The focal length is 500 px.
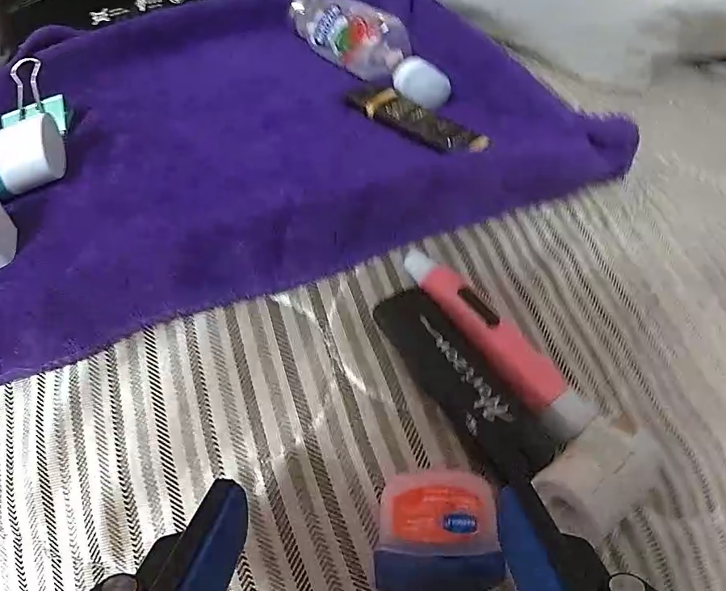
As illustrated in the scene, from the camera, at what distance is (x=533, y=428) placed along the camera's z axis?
0.479ft

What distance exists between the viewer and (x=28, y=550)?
0.397ft

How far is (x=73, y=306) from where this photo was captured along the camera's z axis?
14.7 cm

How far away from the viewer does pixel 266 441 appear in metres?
0.15

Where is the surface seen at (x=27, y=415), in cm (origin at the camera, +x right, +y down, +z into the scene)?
(-12.4, 4.0, 14.9)

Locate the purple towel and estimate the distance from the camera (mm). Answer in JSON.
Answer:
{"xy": [217, 157], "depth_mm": 221}

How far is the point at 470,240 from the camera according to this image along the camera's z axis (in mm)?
203

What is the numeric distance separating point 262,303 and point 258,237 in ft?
0.09

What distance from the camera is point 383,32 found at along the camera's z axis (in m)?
0.24

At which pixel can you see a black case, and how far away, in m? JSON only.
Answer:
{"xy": [460, 375], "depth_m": 0.156}

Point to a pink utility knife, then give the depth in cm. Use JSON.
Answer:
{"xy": [493, 338], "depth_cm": 16.0}

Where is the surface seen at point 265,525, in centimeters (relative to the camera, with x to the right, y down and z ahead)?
(-3.0, 6.8, 13.5)

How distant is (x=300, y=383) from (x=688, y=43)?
13.77 inches

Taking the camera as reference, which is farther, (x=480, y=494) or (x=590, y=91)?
(x=590, y=91)

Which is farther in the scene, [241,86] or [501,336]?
[241,86]

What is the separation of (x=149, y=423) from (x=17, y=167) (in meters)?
0.14

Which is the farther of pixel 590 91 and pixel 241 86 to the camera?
pixel 590 91

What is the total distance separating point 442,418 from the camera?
158mm

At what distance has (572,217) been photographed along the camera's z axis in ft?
0.72

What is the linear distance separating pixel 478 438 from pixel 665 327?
0.11 metres
